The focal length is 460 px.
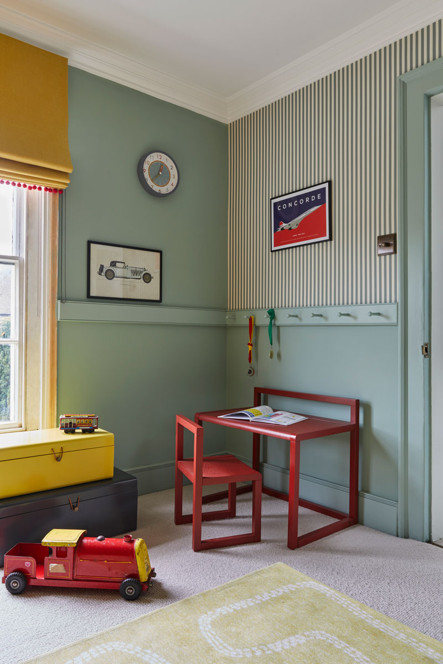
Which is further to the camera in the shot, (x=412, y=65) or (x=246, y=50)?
(x=246, y=50)

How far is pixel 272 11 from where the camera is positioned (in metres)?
2.46

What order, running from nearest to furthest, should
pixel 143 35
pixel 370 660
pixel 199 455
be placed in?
1. pixel 370 660
2. pixel 199 455
3. pixel 143 35

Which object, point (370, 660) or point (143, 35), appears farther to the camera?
point (143, 35)

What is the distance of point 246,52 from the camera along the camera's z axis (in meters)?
2.82

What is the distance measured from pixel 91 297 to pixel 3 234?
59 cm

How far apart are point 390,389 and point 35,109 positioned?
2455 mm

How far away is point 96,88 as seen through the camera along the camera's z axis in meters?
2.81

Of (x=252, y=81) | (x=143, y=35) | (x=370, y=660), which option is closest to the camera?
(x=370, y=660)

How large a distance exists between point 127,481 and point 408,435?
1.49m

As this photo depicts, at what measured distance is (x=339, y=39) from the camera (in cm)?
264

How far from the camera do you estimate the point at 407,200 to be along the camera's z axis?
7.86 ft

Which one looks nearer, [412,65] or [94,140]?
[412,65]

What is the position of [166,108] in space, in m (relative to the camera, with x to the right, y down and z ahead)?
(-0.38, -1.54, 3.15)

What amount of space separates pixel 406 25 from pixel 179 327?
2.18 m

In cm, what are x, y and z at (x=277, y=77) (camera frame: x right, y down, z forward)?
(37, -169, 304)

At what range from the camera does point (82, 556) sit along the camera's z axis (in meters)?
1.82

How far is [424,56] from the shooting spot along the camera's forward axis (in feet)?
7.63

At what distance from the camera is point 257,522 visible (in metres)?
2.30

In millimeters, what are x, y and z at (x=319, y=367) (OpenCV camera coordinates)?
(607, 222, 2850)

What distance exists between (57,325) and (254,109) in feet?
6.78

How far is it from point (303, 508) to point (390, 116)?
2.31 meters

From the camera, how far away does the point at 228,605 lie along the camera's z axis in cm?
174
